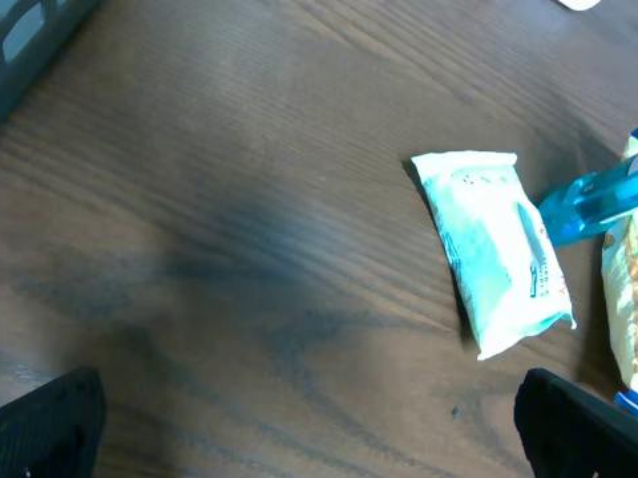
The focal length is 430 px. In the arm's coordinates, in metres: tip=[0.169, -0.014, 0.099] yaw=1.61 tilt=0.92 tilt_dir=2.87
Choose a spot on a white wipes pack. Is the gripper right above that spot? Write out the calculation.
White wipes pack: at (492, 231)
Where the gripper would land: (213, 406)
Error right in the picture ≈ 0.140 m
Error up in the picture ≈ 0.092 m
Picture right, in the arm's axes = (cos(yaw), sin(yaw)) = (cos(1.61), sin(1.61)) = (-0.039, 0.999)
Picture up, in the arm's axes = (-sin(yaw), cos(yaw)) = (-0.999, -0.039)
Move = error right × picture right + error up × picture up = 0.140 × (-0.039, 0.999) + 0.092 × (-0.999, -0.039) = (-0.097, 0.136) m
Target = tip + move = (0.169, -0.014) + (-0.097, 0.136) = (0.072, 0.122) m
Length of the move = √((-0.097)² + 0.136²) = 0.167 m
Lined up (within 0.02 m)? 0.167 ≥ 0.02, so no
